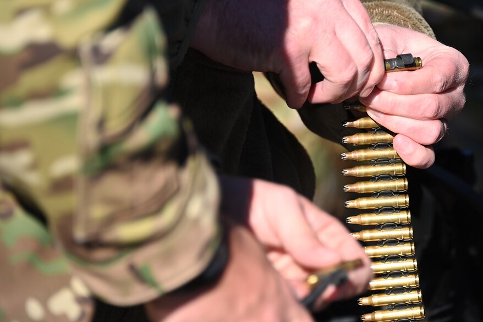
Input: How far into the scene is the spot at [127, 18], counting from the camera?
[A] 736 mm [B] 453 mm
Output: B
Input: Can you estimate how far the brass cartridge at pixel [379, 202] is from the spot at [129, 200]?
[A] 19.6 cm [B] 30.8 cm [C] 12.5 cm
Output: B
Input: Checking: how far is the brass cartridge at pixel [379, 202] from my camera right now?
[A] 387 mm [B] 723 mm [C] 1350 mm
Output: B
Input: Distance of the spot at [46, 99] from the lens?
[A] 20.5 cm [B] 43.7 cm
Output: B
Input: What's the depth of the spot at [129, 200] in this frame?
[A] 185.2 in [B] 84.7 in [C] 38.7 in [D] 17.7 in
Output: D
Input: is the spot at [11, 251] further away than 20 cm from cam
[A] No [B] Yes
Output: B
